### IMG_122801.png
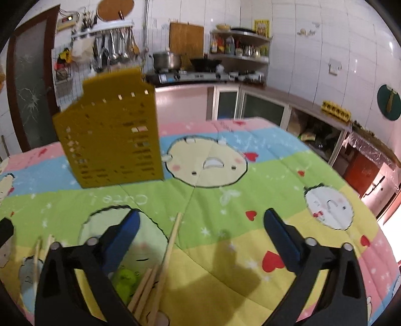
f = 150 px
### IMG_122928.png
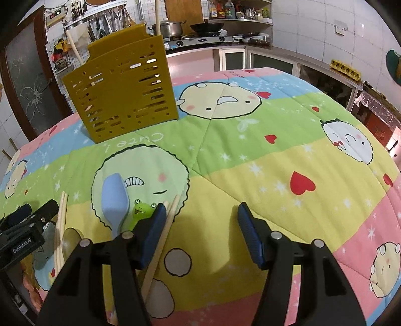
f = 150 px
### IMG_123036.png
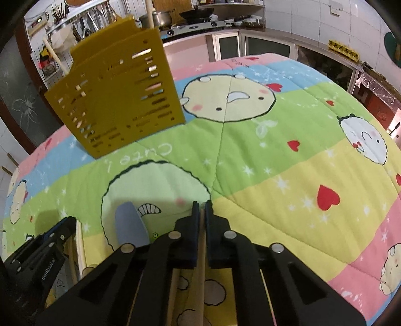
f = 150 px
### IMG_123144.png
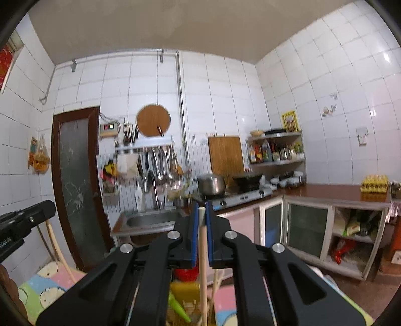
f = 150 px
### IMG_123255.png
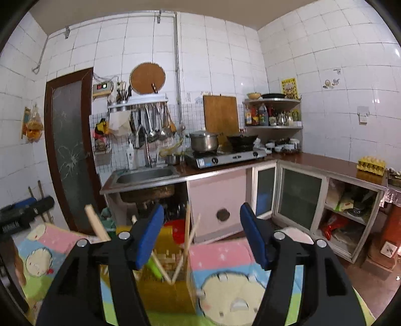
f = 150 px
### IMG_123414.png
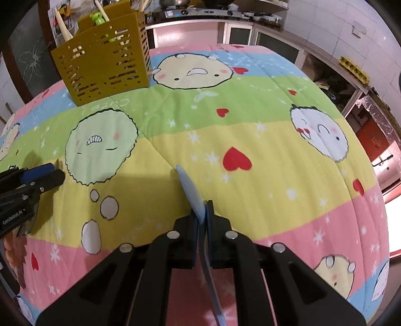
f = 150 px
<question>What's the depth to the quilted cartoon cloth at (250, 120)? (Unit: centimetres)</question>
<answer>16.4 cm or so.</answer>
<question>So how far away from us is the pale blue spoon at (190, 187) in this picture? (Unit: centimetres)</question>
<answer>The camera is 10.8 cm from the pale blue spoon at (190, 187).</answer>
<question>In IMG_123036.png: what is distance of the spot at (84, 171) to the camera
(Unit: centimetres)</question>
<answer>It's roughly 17.7 cm from the lens.</answer>
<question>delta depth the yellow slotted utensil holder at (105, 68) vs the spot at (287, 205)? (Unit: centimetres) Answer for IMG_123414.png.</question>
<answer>By about 4.8 cm.</answer>
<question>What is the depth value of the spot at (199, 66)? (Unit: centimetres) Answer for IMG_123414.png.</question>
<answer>Somewhere near 23.3 cm.</answer>
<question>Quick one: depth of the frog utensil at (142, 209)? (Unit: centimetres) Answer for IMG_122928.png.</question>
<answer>Close to 12.6 cm.</answer>
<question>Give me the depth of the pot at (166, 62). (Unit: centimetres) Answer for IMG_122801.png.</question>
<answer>Roughly 101.7 cm.</answer>
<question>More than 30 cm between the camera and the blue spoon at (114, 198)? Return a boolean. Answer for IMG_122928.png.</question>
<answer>False</answer>
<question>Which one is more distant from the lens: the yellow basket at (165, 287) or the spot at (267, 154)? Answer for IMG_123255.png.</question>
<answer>The spot at (267, 154), it's more distant.</answer>
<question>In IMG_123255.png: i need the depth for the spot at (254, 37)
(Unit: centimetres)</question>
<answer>Around 167.9 cm.</answer>
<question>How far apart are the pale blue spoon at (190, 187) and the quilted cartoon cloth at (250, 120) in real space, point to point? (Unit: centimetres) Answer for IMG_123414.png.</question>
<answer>10.8 cm</answer>
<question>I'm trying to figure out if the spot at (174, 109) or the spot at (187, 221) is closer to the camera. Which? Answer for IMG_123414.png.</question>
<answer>The spot at (187, 221) is closest.</answer>
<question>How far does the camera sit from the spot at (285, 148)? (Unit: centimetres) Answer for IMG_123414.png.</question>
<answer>It's 14.6 cm away.</answer>
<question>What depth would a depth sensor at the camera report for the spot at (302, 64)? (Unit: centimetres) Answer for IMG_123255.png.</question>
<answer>Around 127.1 cm.</answer>
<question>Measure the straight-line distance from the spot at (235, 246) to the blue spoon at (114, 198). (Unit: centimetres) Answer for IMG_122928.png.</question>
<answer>approx 11.7 cm</answer>
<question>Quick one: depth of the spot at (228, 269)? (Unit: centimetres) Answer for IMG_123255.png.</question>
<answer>It's about 28.4 cm away.</answer>
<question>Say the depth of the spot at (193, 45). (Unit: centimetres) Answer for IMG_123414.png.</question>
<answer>Estimated at 29.7 cm.</answer>
